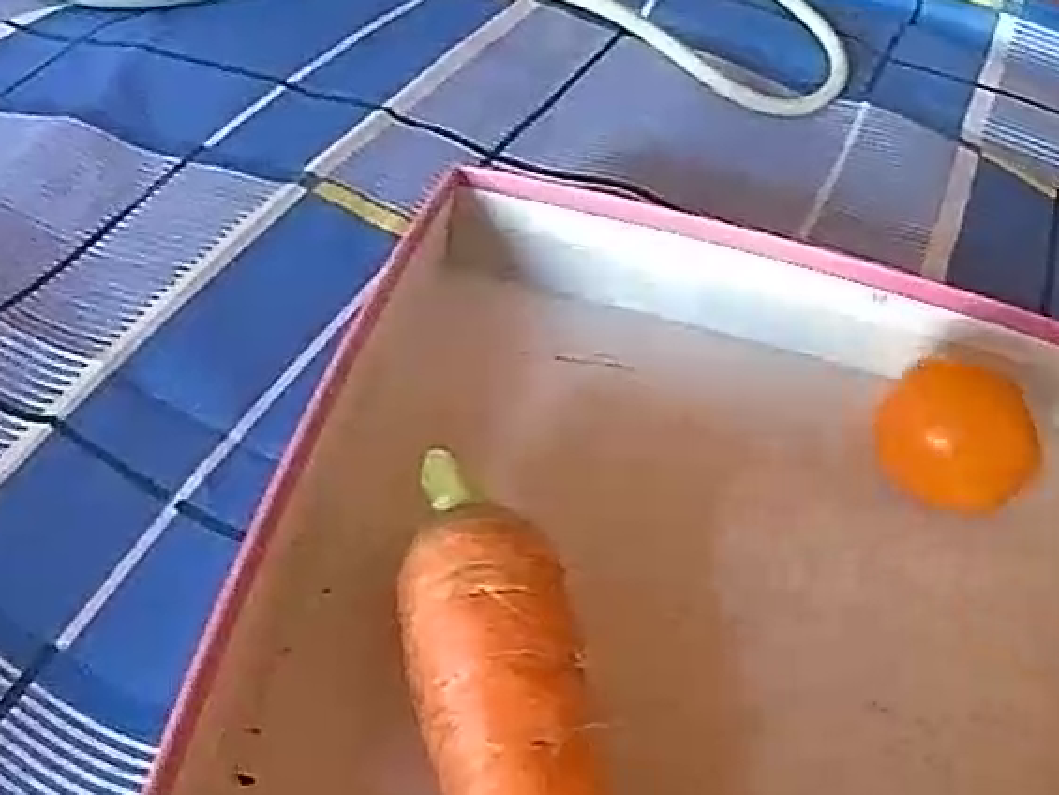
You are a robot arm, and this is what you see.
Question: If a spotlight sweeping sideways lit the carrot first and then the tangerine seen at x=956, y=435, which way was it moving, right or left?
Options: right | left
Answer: right

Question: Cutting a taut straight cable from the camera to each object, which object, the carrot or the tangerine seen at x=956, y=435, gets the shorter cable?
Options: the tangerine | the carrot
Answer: the carrot

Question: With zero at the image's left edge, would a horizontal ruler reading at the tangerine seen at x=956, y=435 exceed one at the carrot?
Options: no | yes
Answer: yes

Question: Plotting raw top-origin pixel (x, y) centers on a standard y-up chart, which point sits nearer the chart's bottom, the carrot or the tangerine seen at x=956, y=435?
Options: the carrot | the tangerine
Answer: the tangerine

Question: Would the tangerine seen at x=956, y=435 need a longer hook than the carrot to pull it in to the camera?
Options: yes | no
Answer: yes

